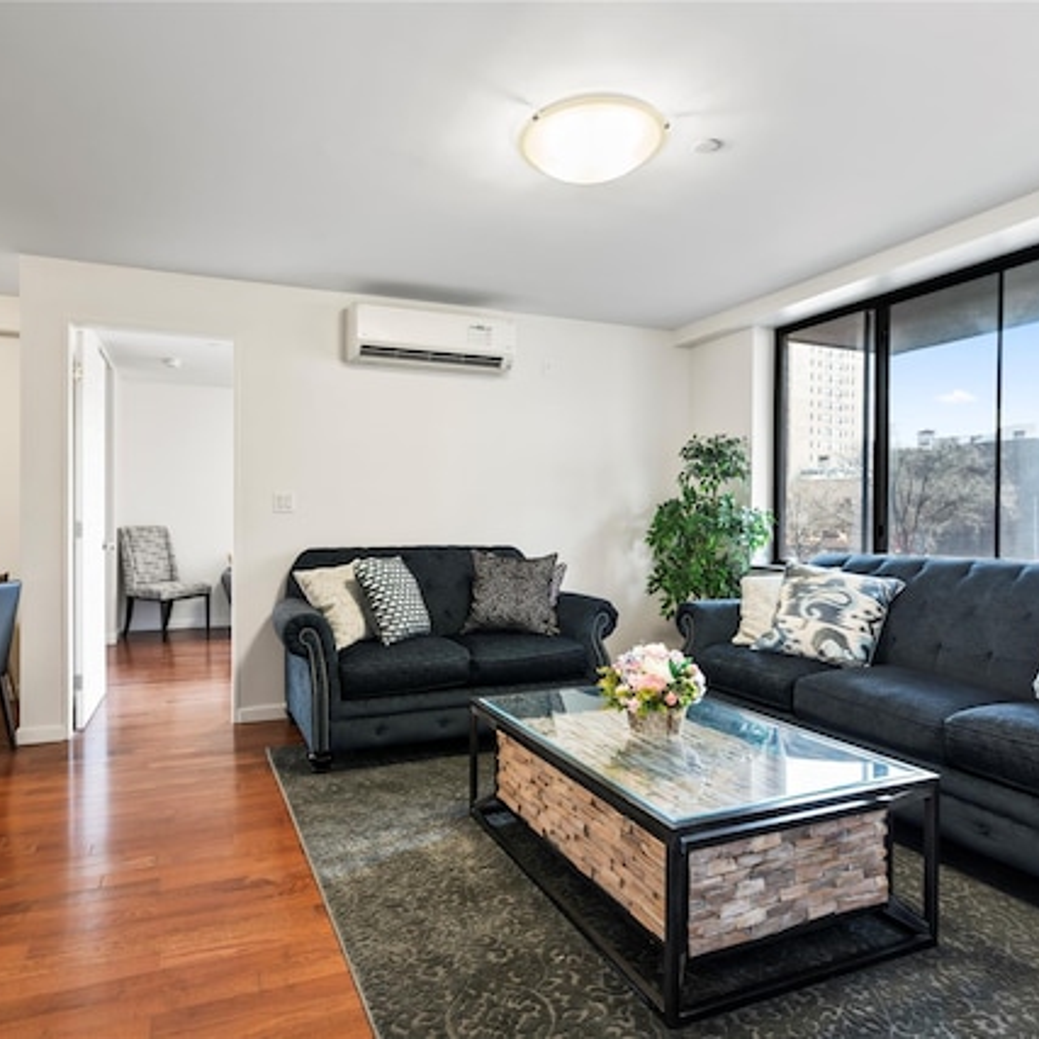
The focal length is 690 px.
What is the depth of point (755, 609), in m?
3.44
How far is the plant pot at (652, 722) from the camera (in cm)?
221.4
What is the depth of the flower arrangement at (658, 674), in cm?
211.5
